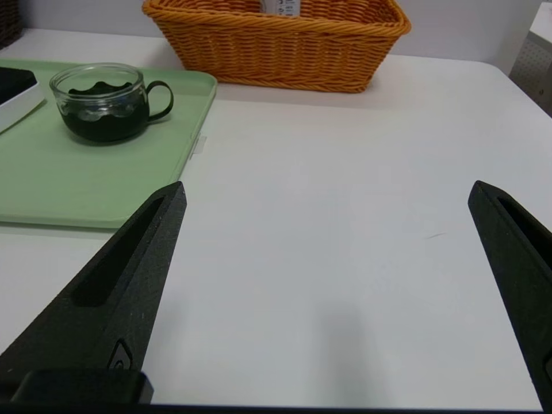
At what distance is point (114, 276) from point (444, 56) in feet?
2.09

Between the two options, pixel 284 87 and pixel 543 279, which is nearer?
pixel 543 279

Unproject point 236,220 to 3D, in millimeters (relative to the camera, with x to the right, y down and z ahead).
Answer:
(-30, 10, 283)

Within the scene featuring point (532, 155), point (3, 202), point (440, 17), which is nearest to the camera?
point (3, 202)

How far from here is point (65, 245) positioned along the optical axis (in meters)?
0.26

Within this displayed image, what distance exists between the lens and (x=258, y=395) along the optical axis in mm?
187

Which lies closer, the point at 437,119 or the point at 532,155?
the point at 532,155

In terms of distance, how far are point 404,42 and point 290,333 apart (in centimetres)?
52.7

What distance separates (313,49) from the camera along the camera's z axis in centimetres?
41.5

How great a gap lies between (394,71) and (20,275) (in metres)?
0.51

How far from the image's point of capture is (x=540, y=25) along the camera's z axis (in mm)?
781

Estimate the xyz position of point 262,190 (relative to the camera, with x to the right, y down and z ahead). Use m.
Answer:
(-0.011, -0.014, 0.313)

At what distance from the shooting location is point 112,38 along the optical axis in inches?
23.07

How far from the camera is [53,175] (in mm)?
313

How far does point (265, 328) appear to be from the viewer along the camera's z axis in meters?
0.22

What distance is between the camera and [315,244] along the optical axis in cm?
26.7

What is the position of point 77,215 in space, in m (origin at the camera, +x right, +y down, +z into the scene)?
(-0.145, 0.007, 0.278)

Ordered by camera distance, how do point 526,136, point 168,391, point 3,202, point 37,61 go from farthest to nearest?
point 37,61
point 526,136
point 3,202
point 168,391

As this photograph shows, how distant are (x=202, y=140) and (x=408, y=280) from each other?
0.23 metres

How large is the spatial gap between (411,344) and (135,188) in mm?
232

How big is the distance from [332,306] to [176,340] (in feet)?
0.30

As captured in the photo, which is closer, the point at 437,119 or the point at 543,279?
the point at 543,279

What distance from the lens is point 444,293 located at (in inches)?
9.33
